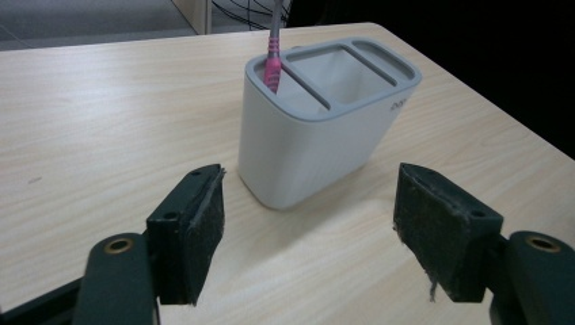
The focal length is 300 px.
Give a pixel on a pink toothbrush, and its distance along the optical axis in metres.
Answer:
(273, 57), 0.211 metres

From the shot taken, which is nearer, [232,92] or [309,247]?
[309,247]

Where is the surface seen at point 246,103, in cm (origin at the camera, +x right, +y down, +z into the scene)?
(-3.0, -4.3, 21.6)

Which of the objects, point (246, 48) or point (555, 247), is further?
point (246, 48)

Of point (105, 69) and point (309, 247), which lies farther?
point (105, 69)

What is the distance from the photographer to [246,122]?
22.8 centimetres

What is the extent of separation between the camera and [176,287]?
0.070 metres

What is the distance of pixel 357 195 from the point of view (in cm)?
30.0

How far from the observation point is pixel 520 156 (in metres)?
0.414

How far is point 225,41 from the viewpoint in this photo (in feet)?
1.463

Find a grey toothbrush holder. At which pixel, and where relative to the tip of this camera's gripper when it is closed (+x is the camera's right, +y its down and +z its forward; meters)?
(319, 127), offset (0.011, -0.030, 0.076)

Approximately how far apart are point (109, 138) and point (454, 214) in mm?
299

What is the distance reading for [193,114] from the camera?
0.326 m

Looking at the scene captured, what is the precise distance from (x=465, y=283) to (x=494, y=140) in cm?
44.5

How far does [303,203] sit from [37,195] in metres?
0.217

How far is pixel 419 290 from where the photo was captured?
24.6 centimetres

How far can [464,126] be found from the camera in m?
0.433

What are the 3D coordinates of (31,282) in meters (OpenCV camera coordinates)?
(-0.167, 0.078, 0.190)

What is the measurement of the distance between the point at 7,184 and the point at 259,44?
35.6 cm
